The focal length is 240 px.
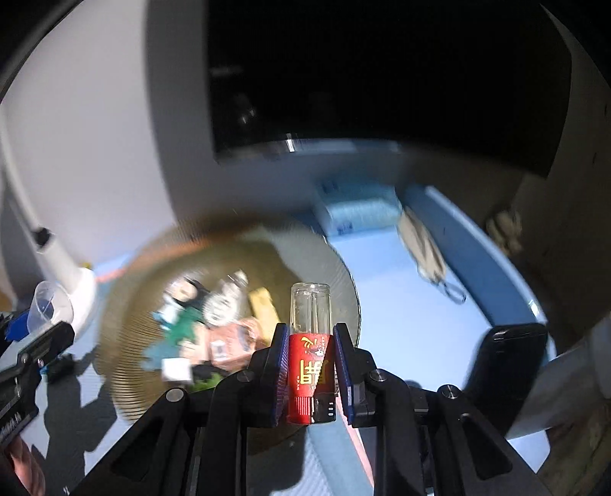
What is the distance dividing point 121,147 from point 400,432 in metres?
0.389

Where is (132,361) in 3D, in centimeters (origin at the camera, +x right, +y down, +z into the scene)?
(-18.2, 9.8, 18.2)

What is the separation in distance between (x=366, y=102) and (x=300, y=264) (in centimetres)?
21.1

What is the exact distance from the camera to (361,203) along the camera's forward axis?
0.372m

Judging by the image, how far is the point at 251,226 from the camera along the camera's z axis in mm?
305

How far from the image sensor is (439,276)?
343mm

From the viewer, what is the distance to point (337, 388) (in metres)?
0.105

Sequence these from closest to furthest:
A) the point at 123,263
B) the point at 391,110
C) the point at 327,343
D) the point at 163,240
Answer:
1. the point at 327,343
2. the point at 391,110
3. the point at 163,240
4. the point at 123,263

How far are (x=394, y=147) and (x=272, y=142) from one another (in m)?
0.158

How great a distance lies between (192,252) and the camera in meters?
0.288

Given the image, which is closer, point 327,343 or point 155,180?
point 327,343

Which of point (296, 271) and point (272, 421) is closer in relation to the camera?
point (272, 421)

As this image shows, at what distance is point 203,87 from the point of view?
0.705ft

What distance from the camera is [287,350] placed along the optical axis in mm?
109

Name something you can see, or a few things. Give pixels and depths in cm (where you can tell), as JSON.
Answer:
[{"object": "cup", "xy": [50, 307]}, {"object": "clear cap", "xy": [311, 310]}, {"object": "pale blue packet", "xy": [355, 214], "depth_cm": 37.0}]

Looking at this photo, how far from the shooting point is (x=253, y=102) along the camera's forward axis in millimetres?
177

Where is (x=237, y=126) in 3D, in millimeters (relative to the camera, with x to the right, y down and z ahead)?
(-67, -136, 189)

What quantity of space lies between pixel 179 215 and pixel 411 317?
38.5 centimetres
